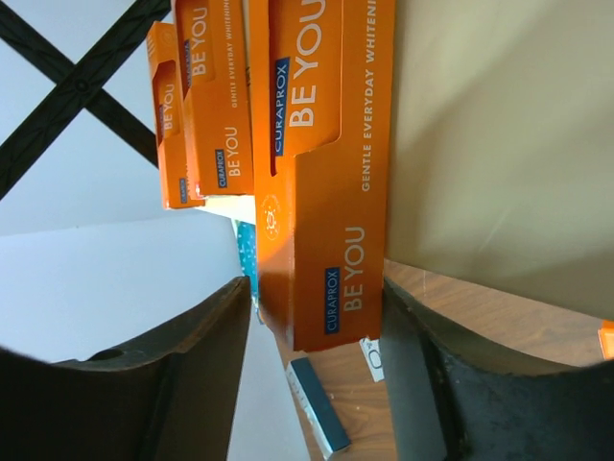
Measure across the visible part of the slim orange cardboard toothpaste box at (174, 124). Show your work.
Physical span ≈ 15.7 cm
Endpoints: (165, 23), (183, 207)
Span in the image = √((183 − 165)² + (207 − 23)²) = 185 px
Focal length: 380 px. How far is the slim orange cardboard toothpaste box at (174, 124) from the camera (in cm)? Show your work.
Distance = focal length × physical span ÷ span in the image = 380 × 15.7 ÷ 185 = 32.2 cm
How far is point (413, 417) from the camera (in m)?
0.09
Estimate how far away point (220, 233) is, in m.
1.03
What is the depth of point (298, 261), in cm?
11.4
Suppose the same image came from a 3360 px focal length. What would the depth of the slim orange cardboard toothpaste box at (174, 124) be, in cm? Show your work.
Distance = focal length × physical span ÷ span in the image = 3360 × 15.7 ÷ 185 = 285.1 cm
